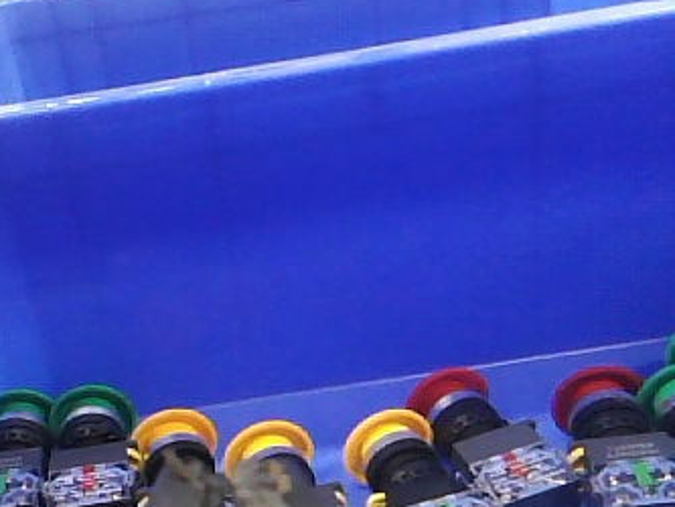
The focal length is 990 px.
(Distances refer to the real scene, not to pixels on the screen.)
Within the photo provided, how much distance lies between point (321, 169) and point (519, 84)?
0.090 m

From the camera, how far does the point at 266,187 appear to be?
17.19 inches

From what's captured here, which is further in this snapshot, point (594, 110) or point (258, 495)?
point (594, 110)

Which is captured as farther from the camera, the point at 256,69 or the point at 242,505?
the point at 256,69

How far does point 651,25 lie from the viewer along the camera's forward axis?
1.440 feet

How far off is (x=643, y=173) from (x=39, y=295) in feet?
0.904

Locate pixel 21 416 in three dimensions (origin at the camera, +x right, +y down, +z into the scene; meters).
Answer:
(-0.140, 0.072, 0.425)

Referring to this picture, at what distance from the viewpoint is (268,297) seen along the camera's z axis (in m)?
0.458

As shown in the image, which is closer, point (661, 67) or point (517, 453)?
point (517, 453)

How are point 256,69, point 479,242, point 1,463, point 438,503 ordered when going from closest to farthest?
point 438,503 → point 1,463 → point 256,69 → point 479,242

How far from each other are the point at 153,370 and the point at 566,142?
21.3 centimetres

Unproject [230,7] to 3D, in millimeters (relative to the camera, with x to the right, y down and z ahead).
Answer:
(-78, -179, 728)

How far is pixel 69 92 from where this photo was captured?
2.402 ft

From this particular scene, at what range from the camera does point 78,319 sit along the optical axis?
44.6 cm

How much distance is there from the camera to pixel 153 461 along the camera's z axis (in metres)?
0.400

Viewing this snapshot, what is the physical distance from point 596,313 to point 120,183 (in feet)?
0.765

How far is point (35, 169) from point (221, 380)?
134 millimetres

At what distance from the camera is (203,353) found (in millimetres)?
464

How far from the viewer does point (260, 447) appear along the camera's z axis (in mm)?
399

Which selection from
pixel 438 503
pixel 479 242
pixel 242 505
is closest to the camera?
pixel 242 505

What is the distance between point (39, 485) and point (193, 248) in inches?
4.86

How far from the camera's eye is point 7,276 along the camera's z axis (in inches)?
17.03

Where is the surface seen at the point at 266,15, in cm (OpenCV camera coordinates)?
(-5.2, -17.4, 73.5)
